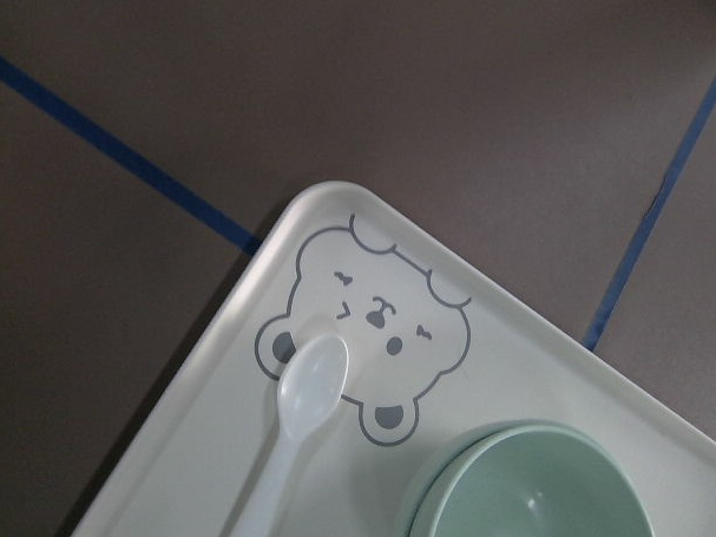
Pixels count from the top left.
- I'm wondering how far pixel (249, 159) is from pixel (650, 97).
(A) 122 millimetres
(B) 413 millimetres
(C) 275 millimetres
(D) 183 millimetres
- C
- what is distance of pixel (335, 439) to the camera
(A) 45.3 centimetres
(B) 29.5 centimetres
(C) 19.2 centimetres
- B
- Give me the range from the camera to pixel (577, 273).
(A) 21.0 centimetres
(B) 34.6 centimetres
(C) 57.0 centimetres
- B
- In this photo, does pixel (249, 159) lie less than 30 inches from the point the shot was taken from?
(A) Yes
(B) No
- A
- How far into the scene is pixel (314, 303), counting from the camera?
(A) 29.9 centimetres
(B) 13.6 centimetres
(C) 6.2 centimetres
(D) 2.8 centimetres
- A
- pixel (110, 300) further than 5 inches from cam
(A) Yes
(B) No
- A
